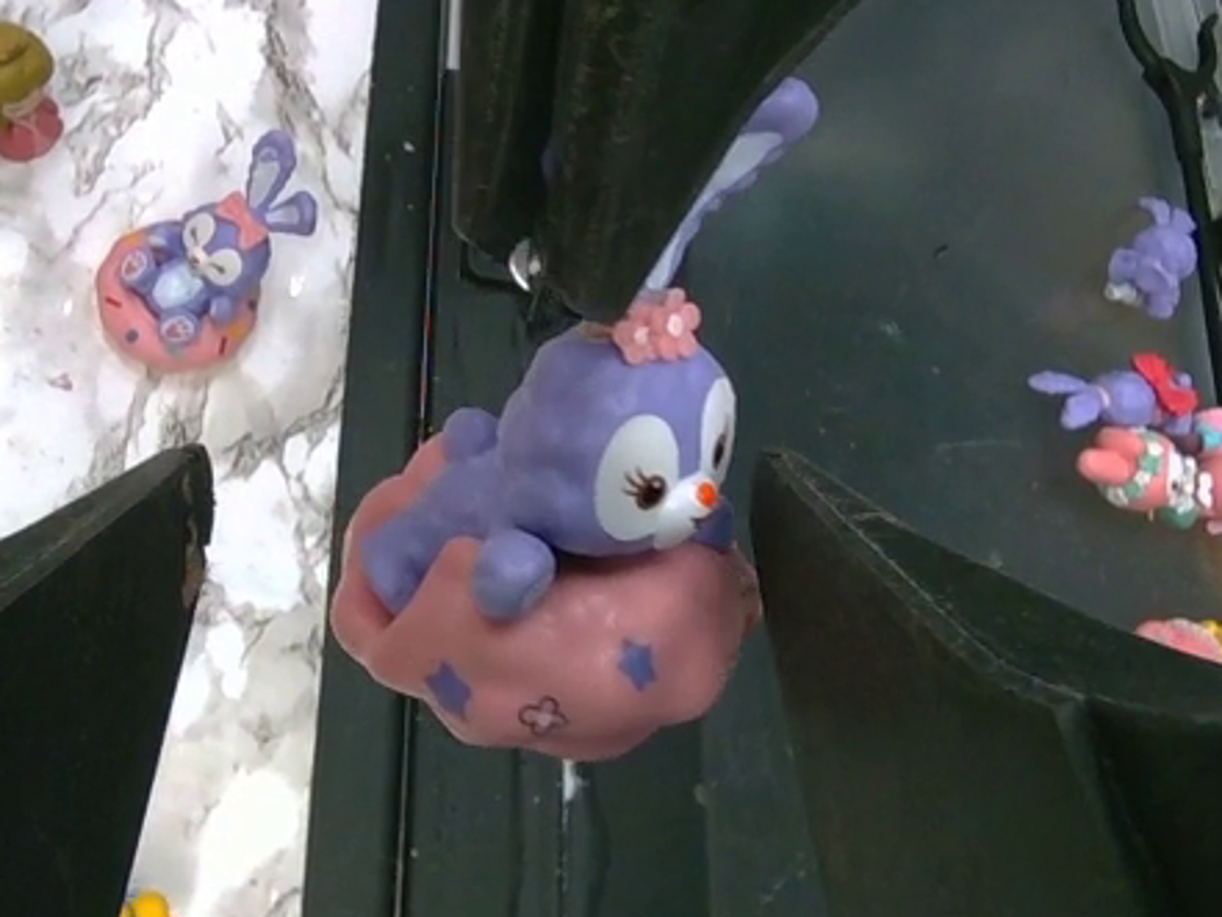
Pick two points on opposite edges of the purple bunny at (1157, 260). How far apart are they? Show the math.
Real size: about 3.9 cm
Edges: (1128, 246), (1188, 275)
Size in pixels = sqrt((1188 - 1128)^2 + (275 - 246)^2) = 67 px
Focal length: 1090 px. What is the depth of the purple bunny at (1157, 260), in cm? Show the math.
Depth = focal length * real size / size in pixels = 1090 * 3.9 / 67 = 63.4 cm
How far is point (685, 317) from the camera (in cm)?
13.4
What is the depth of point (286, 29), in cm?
50.2
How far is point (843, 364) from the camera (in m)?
0.550
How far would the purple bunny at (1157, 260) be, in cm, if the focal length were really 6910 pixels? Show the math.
Depth = focal length * real size / size in pixels = 6910 * 3.9 / 67 = 402.2 cm
